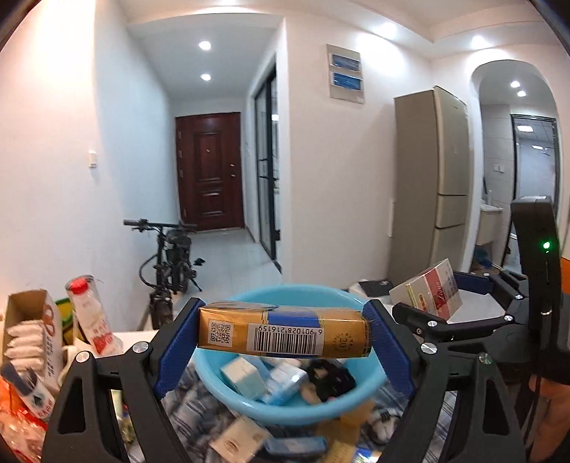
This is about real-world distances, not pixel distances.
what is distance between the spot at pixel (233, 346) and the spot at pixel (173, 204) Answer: 362 cm.
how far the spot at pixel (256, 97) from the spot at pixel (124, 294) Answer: 283 cm.
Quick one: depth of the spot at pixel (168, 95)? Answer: 265 cm.
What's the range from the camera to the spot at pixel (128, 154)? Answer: 147 cm.
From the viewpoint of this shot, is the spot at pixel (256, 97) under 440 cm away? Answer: Yes.
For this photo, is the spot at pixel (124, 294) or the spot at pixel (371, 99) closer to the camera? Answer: The spot at pixel (124, 294).
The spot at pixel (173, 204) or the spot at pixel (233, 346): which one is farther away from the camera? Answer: The spot at pixel (173, 204).
